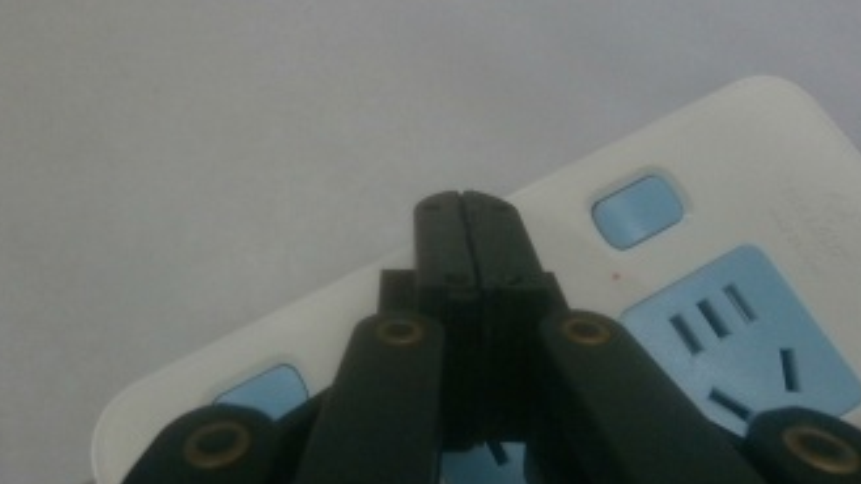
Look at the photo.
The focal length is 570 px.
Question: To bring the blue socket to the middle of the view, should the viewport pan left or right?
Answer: right

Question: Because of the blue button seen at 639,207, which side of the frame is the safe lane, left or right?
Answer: left

